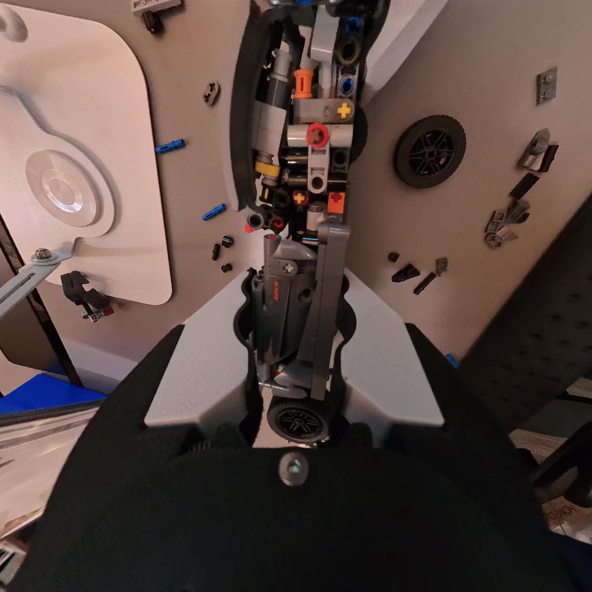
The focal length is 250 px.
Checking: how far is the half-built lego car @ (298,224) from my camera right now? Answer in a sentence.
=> The half-built lego car @ (298,224) sits about 4.8 in away.
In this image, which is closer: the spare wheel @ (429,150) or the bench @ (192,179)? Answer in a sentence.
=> I'd say the spare wheel.
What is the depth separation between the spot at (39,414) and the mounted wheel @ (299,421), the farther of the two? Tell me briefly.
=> Around 1.9 in deeper.
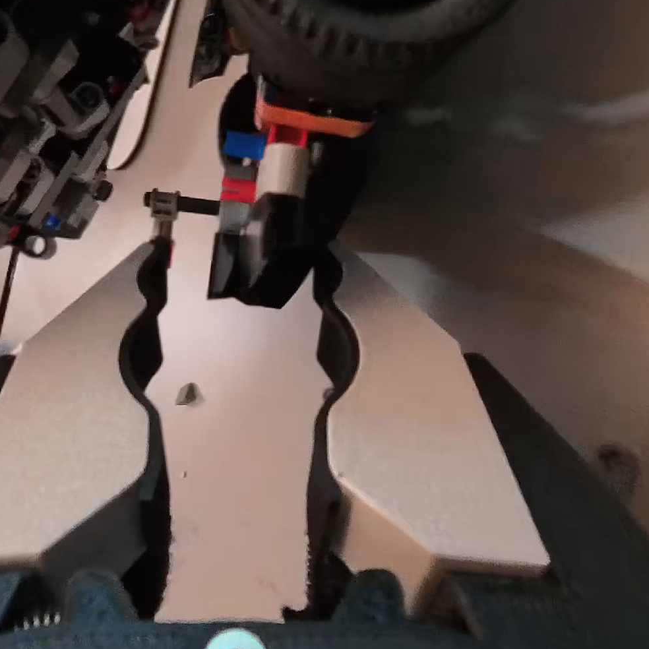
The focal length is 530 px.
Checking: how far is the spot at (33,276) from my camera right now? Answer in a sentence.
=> The spot at (33,276) sits about 15.0 in away.
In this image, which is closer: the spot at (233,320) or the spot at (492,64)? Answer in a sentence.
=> I'd say the spot at (492,64).
